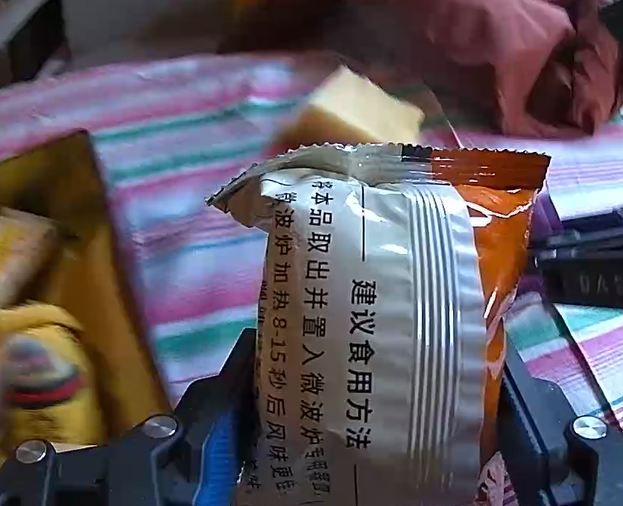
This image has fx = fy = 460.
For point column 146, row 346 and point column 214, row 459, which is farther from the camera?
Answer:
point column 146, row 346
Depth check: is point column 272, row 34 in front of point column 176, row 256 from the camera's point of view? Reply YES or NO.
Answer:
NO
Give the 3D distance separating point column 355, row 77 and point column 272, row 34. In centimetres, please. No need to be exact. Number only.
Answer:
18
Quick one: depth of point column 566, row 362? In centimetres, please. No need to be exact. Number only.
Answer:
20
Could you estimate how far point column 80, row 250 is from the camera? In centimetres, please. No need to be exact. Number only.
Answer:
25
